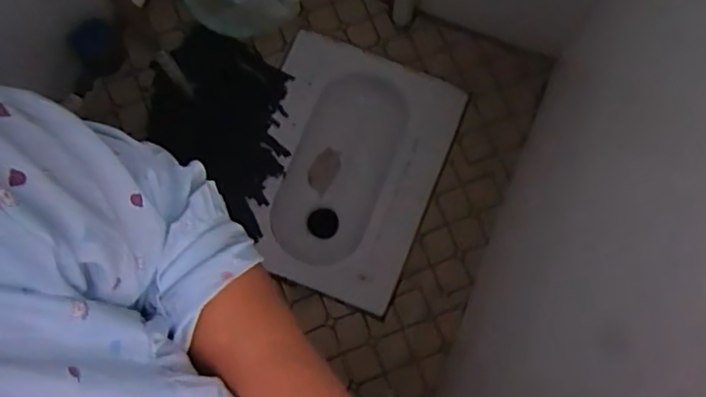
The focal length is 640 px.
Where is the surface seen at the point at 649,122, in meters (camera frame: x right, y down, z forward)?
(0.560, -0.143, 1.203)

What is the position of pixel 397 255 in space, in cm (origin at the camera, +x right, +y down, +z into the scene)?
(9.2, 11.9, 132.2)

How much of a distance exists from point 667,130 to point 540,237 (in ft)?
1.02

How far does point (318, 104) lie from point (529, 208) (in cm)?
51.0

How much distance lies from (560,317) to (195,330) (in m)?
1.01

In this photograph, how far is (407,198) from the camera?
1.35 m

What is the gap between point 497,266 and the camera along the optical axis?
1308 mm

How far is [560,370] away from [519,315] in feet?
0.41

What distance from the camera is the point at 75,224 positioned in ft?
0.91

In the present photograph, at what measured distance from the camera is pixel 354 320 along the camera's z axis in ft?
4.28

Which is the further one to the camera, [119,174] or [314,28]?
[314,28]

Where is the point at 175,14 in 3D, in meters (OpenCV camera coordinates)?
(-0.405, -0.421, 1.454)

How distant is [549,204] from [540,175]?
65 mm

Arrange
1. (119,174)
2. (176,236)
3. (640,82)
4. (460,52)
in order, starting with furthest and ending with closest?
(460,52) > (640,82) > (176,236) > (119,174)

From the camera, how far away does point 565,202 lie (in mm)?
1301

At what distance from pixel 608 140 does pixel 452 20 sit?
41.0cm

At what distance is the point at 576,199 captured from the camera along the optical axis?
1.29 m

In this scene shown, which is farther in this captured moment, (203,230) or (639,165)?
(639,165)

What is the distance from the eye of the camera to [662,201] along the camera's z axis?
1.20 meters

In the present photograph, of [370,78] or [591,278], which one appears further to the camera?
[370,78]

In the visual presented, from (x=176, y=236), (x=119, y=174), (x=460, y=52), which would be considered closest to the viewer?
(x=119, y=174)

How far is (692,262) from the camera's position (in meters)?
1.16

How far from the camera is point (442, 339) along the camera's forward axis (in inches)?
50.39
